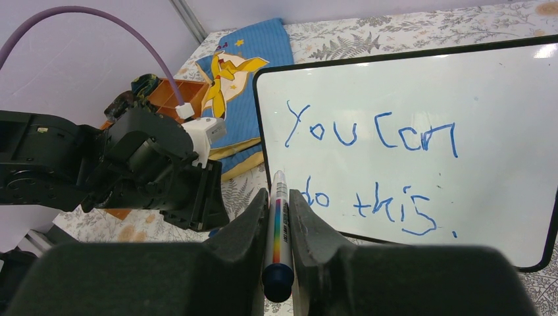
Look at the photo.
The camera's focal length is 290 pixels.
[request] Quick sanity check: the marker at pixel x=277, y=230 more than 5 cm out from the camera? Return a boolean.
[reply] true
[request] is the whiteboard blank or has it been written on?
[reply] it's been written on.
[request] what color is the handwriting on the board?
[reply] blue
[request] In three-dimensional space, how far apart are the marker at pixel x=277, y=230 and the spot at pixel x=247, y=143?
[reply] roughly 41.4 cm
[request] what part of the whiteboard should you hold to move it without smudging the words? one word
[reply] edges
